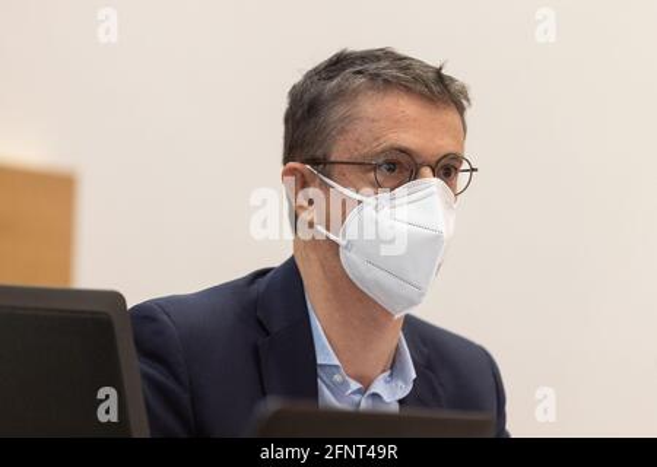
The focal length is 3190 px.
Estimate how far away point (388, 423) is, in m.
2.17
